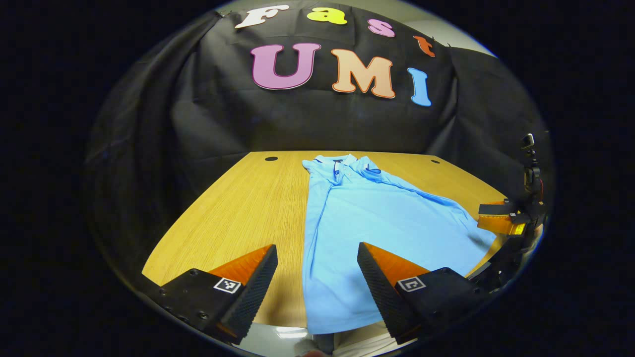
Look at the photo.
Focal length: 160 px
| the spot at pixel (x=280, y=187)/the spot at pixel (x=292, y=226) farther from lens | the spot at pixel (x=280, y=187) |
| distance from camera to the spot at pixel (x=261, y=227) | 269 millimeters |
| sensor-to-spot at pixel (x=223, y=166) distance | 674 millimeters |
